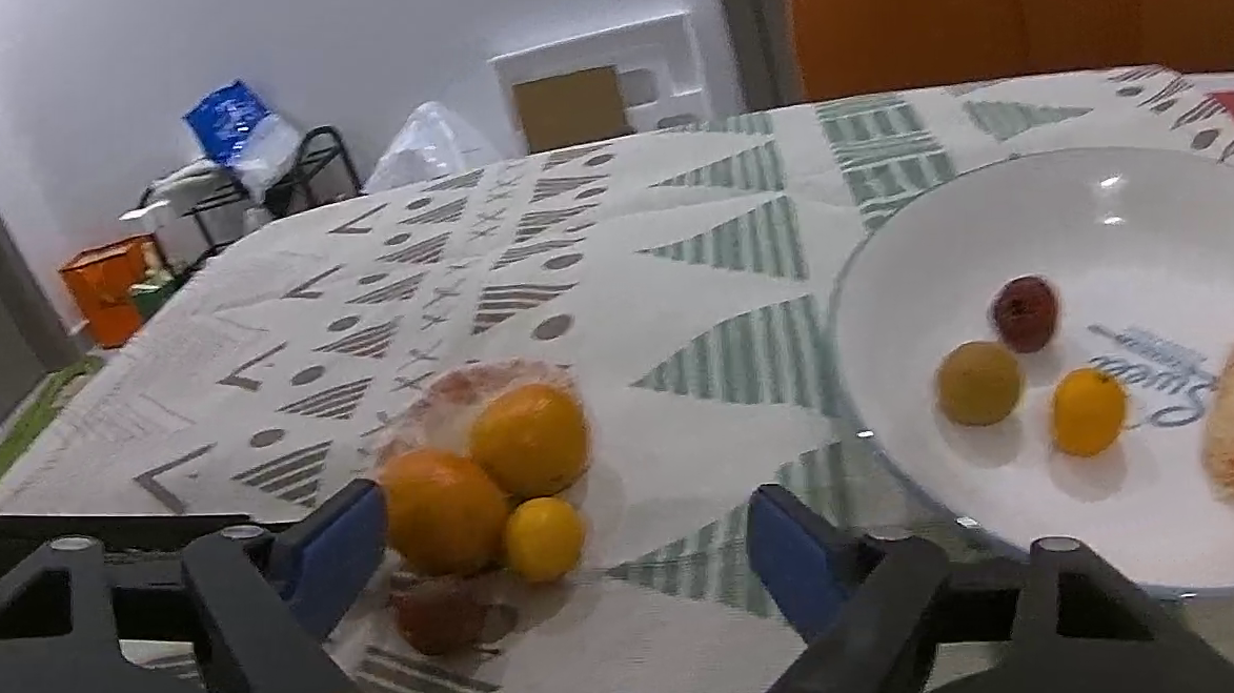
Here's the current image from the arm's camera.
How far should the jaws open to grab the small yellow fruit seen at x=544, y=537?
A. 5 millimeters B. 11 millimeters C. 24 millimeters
C

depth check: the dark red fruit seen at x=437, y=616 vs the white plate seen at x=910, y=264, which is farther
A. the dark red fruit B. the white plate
B

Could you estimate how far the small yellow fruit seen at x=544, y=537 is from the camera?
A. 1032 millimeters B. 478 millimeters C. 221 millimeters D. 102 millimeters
C

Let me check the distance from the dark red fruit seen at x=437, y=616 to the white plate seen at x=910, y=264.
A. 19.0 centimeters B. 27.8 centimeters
A

